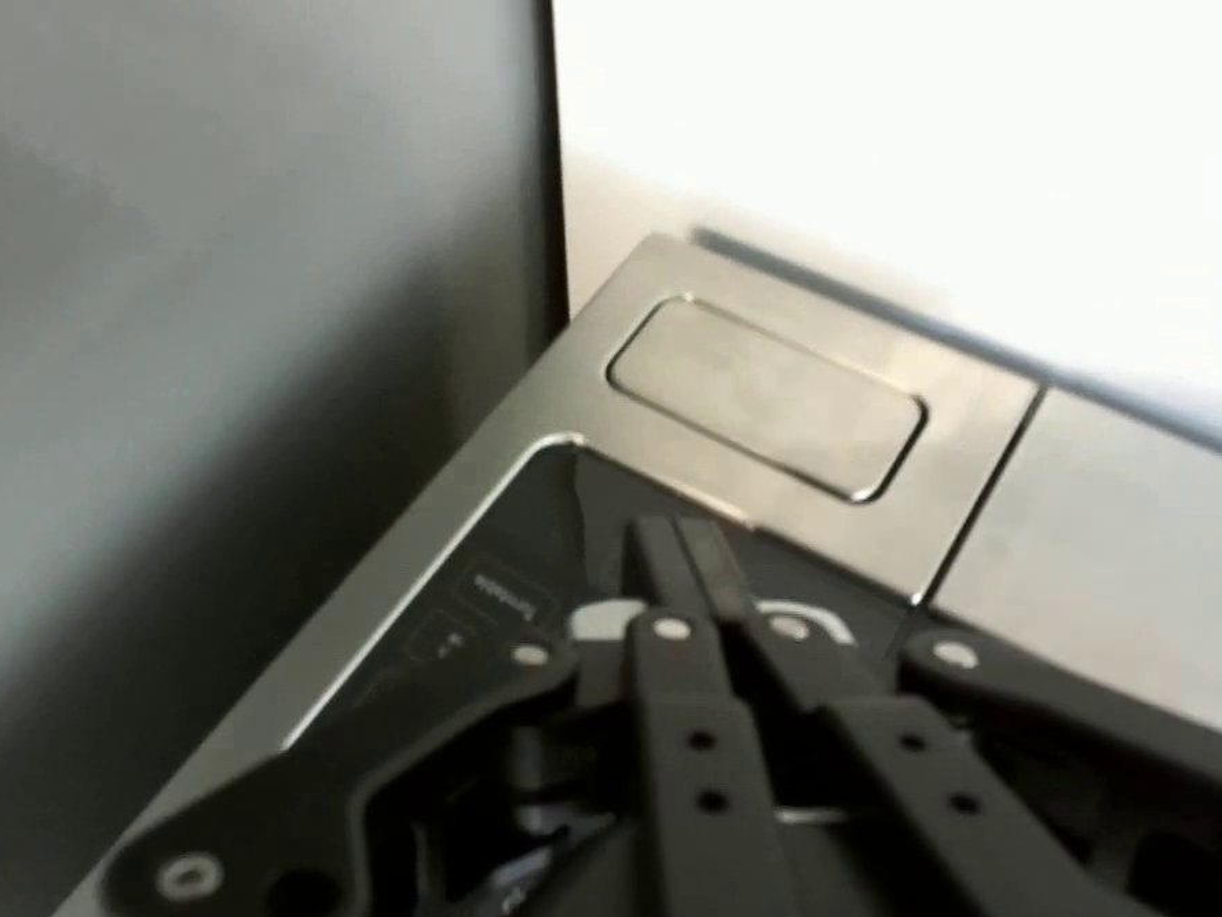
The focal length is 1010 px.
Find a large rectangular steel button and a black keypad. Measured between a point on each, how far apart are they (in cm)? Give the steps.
Large rectangular steel button: at (768, 398), depth ~ 22.0 cm
Black keypad: at (496, 595), depth ~ 20.1 cm
Offset in the image plane ~ 7.2 cm
Depth offset = 22.0 - 20.1 = 1.9 cm
Distance = sqrt(offset in the image plane**2 + depth offset**2) = sqrt(7.2**2 + 1.9**2) = 7.4 cm
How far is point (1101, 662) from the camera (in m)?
0.183
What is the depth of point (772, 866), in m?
0.078
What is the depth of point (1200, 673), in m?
0.180
